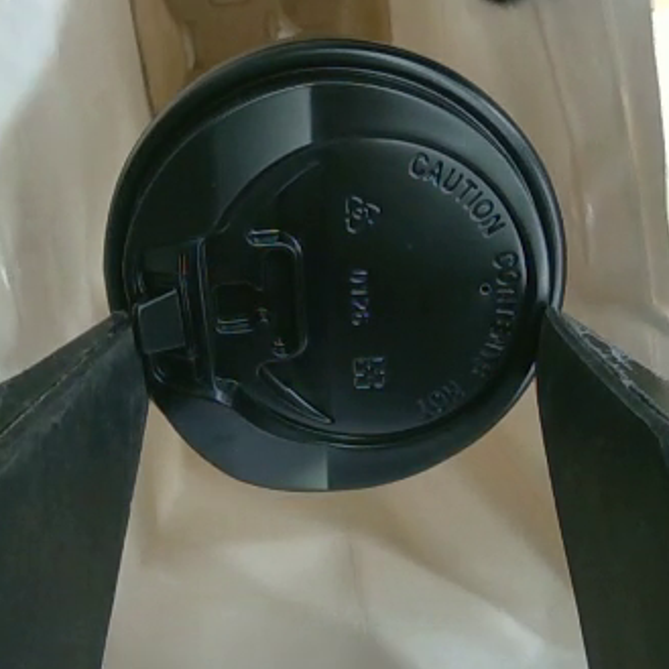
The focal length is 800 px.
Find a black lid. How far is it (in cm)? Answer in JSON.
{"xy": [338, 261], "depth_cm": 14.3}
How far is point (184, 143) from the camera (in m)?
0.14
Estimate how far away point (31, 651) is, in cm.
9.1
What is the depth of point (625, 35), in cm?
16.0
